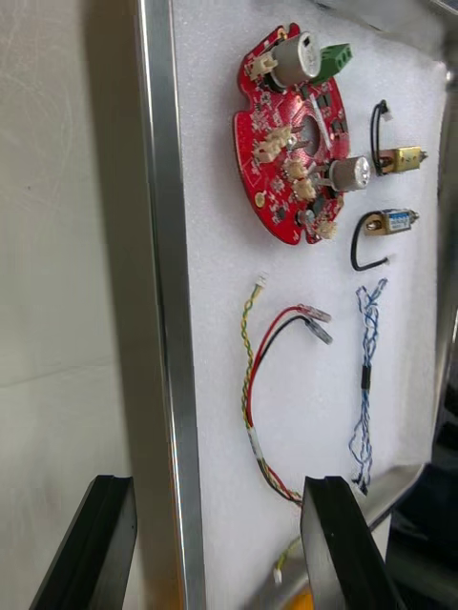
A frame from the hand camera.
> I want to know how far point (309, 435) is from the camera. Use a full sentence.
From the look of it, point (309, 435) is 26.5 cm from the camera.
> How far from the camera would you say point (321, 259) is? Use a full sentence.
The range from the camera to point (321, 259) is 23.1 cm.
> Depth estimate for point (294, 116), please. Use a full sentence.
Looking through the camera, point (294, 116) is about 18.4 cm away.
> Could you check which is nearer to the camera, point (284, 359) or point (78, 481)? Use a full sentence.
Between point (284, 359) and point (78, 481), the lens is nearest to point (78, 481).
> Estimate the true distance between point (321, 29) and point (309, 435). Use a full sentence.
The real-world distance between point (321, 29) and point (309, 435) is approximately 24.5 cm.
> i need the depth for point (336, 458)
Use a full sentence.
The photo places point (336, 458) at a depth of 29.8 cm.
